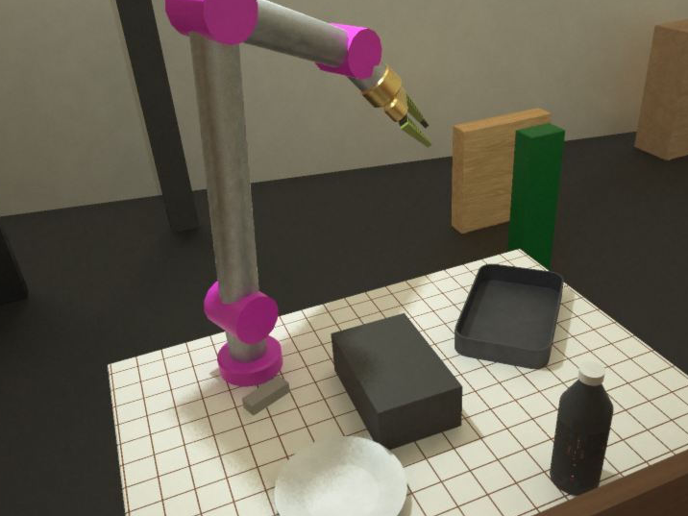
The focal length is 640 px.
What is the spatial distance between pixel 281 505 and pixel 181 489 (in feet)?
0.519

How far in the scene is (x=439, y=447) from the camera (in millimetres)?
936

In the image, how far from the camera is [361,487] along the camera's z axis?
2.887 ft

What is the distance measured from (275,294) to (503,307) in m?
1.673

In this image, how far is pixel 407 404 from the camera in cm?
90.6

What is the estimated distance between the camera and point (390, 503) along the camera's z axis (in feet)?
2.767

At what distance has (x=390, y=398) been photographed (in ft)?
3.011

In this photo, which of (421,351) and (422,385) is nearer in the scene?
(422,385)

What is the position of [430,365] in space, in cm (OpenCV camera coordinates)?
(13.0, 16.3, 97.2)

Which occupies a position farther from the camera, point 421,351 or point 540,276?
point 540,276

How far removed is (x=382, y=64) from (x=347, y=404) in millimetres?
597

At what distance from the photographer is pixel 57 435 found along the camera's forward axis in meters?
2.139

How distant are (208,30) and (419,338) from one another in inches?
21.66

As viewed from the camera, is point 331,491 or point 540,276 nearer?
point 331,491

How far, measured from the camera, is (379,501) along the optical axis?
0.857m

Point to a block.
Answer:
[265, 395]

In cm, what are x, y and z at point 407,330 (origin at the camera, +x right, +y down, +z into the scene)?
(10.5, 11.8, 105.2)

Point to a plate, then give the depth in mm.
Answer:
(340, 490), 878 mm

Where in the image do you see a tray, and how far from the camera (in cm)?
(510, 316), 119.1 cm

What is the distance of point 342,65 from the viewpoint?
3.650ft

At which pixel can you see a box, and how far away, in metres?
(396, 381), 0.946 metres
